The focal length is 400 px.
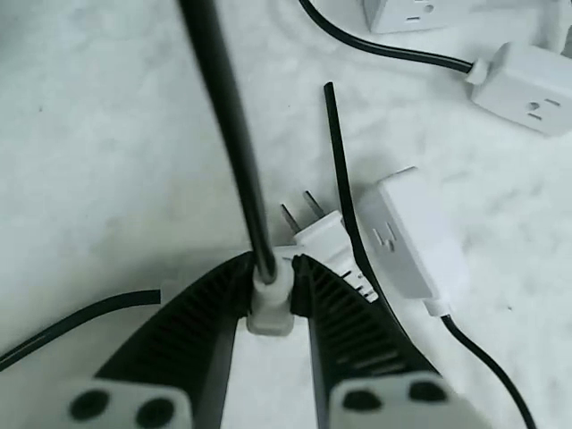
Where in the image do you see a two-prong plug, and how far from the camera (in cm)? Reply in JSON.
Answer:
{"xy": [319, 234], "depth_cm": 16.2}

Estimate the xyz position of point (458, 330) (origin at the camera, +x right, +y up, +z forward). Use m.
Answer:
(0.066, -0.047, 0.165)

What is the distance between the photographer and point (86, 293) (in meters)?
0.158

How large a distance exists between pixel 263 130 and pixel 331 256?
0.067m

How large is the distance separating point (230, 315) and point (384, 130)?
0.121m

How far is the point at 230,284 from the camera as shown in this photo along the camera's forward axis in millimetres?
115

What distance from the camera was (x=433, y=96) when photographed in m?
0.196

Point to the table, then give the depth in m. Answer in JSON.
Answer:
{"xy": [108, 134], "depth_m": 0.176}

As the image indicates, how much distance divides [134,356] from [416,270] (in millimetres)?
100

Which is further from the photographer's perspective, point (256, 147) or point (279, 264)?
point (256, 147)

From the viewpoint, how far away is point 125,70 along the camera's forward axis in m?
0.185

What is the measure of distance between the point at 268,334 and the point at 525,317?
11.3 cm

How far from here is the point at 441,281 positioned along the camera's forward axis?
0.145 metres

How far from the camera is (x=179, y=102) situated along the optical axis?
0.184 metres

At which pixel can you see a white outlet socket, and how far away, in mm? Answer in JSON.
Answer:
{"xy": [403, 239], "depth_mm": 148}

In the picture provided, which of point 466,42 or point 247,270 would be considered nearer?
point 247,270

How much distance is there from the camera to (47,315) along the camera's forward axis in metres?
0.154

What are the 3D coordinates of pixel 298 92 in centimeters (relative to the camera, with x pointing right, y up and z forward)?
(0.1, 5.8, 19.1)

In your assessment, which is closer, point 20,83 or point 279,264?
point 279,264

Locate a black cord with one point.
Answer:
(224, 117)

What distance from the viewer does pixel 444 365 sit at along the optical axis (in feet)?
0.537

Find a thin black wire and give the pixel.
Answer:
[337, 171]
